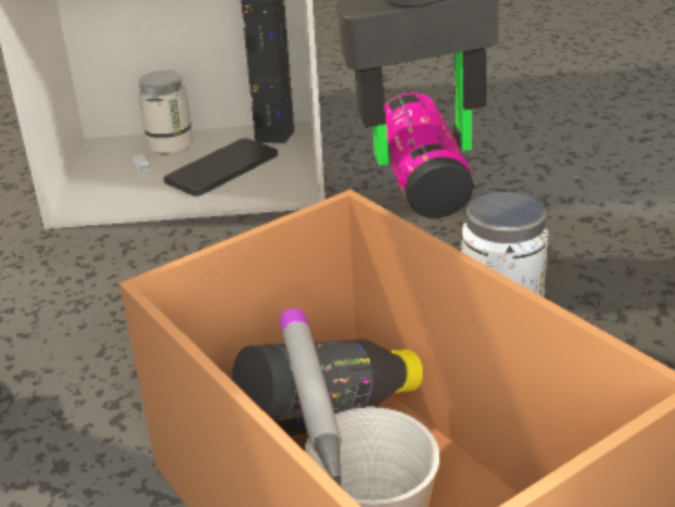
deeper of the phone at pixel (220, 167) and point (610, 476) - The phone at pixel (220, 167).
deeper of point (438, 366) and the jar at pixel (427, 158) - The jar at pixel (427, 158).
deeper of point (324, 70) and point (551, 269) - Point (324, 70).
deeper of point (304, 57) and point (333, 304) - Point (304, 57).
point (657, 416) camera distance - 48.7 centimetres.
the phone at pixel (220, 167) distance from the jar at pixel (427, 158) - 37.5 centimetres.
